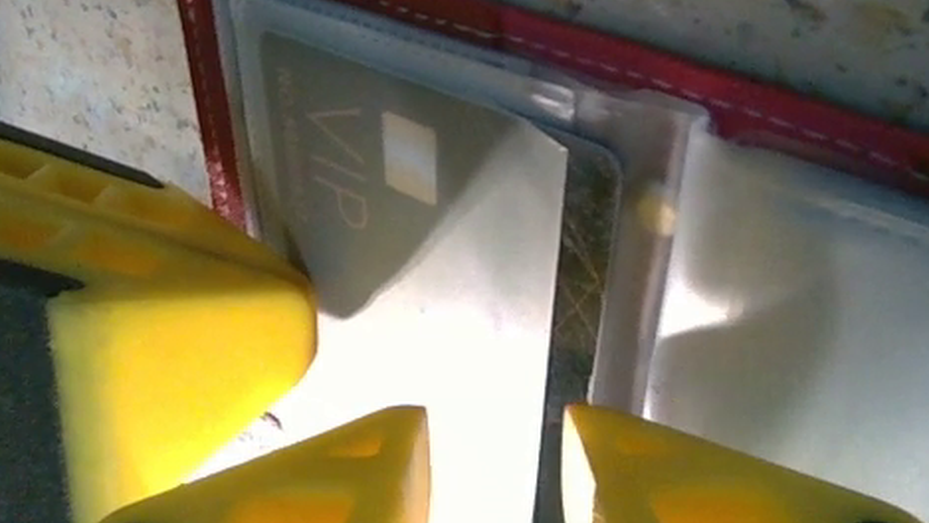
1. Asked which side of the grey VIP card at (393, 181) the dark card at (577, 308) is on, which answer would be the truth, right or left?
right
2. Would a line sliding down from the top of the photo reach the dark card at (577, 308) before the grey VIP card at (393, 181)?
no
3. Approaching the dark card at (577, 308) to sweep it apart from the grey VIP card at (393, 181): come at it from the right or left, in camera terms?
left
